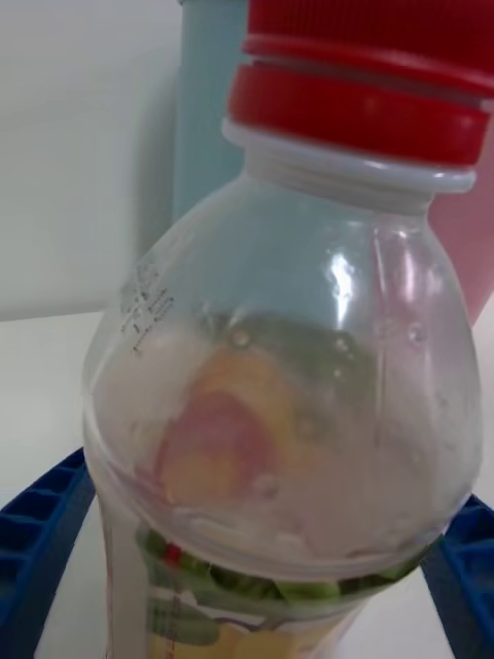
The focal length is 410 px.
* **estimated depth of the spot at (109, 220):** 0.32 metres
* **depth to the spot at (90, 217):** 0.31 metres
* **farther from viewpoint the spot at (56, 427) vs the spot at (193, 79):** The spot at (56, 427)
